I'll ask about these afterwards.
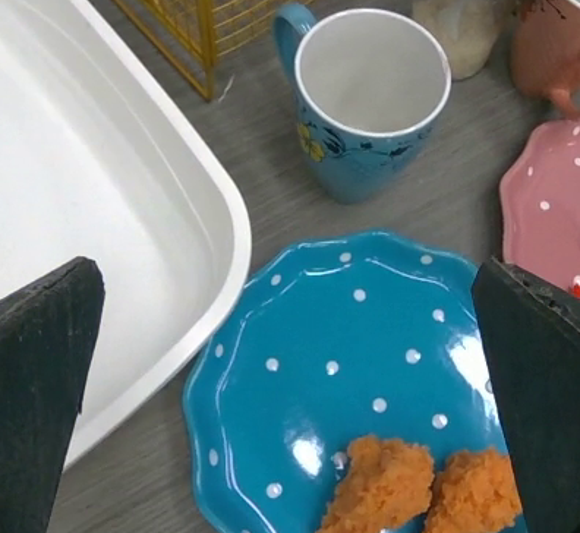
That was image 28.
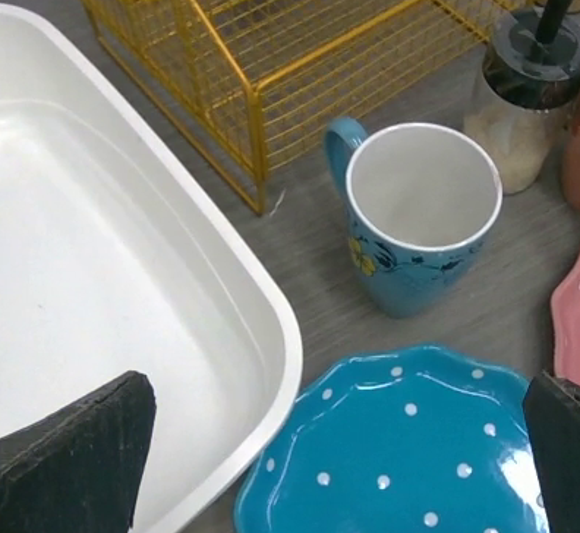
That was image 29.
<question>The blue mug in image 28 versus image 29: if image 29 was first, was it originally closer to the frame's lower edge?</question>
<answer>Yes</answer>
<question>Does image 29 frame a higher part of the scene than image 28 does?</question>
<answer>Yes</answer>
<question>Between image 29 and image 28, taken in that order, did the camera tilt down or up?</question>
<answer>Down</answer>
